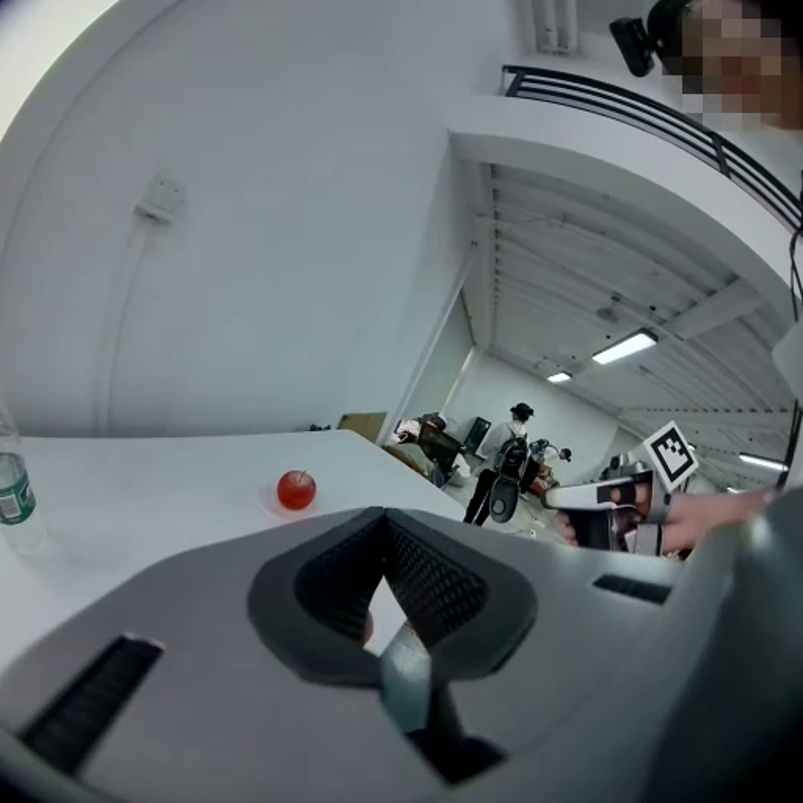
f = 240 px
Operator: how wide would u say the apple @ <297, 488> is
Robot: 77 mm
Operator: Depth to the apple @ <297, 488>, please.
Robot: 429 mm
